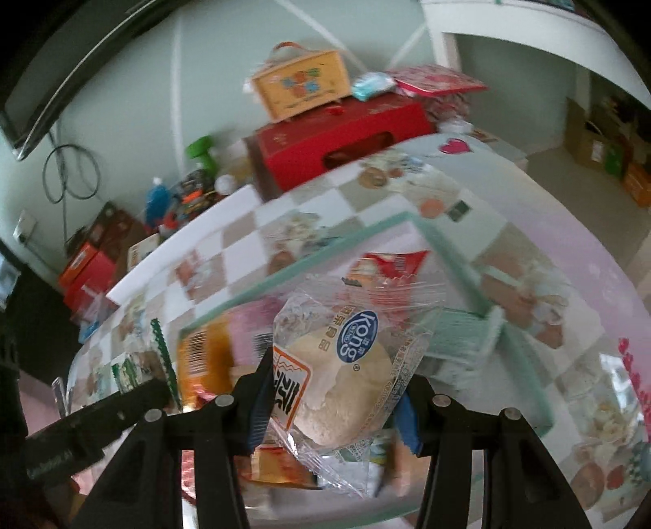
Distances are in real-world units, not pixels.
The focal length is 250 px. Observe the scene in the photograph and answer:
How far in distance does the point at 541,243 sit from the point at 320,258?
0.236m

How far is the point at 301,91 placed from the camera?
41.8cm

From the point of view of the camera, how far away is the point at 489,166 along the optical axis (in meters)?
0.263

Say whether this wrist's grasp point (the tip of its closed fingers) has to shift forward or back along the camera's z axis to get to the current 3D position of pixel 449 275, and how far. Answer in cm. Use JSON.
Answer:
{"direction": "forward", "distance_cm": 7.2}

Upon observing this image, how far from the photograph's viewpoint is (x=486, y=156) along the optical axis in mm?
274

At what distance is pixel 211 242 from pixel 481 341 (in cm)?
37.2

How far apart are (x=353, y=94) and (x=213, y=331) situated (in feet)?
1.806

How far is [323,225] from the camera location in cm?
29.7

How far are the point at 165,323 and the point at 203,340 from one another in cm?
15.7

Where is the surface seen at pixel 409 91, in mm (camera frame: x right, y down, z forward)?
(167, -412, 390)

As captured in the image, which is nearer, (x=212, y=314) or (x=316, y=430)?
(x=316, y=430)

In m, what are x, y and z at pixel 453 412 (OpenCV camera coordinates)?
(0.041, 0.042, 0.068)

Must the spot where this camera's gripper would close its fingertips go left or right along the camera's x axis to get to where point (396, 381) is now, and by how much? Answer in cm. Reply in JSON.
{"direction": "right", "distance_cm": 2.2}

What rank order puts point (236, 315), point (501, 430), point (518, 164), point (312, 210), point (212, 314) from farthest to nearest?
point (518, 164), point (312, 210), point (212, 314), point (236, 315), point (501, 430)

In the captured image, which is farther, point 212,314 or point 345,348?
point 212,314

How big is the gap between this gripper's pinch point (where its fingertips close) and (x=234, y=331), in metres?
0.121

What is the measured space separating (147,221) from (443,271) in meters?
0.667

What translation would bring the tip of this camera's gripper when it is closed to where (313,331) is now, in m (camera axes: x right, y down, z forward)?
(-0.007, -0.020, -0.038)

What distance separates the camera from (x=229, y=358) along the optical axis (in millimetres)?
215

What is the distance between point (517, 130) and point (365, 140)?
34.71 inches

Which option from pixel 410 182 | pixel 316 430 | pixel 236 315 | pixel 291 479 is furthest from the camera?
pixel 410 182

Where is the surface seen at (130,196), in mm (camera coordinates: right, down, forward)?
(-571, -259, 514)

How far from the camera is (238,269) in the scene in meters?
0.307

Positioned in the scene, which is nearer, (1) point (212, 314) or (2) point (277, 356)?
(2) point (277, 356)

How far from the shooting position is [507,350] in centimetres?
14.3

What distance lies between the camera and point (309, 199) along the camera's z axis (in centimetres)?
32.9

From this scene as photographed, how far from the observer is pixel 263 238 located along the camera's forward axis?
319 millimetres
